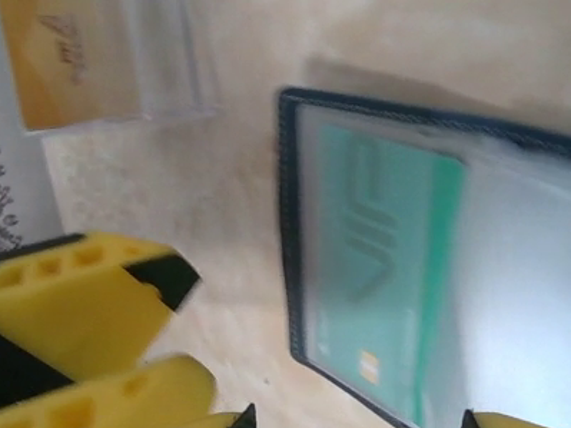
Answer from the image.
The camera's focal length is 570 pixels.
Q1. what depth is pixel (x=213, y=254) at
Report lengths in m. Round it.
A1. 0.30

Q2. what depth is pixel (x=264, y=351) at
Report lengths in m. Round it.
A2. 0.27

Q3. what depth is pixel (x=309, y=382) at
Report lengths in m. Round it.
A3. 0.24

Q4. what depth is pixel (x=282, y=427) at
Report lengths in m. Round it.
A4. 0.27

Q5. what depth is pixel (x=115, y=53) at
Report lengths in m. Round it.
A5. 0.28

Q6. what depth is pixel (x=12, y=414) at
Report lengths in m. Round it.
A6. 0.13

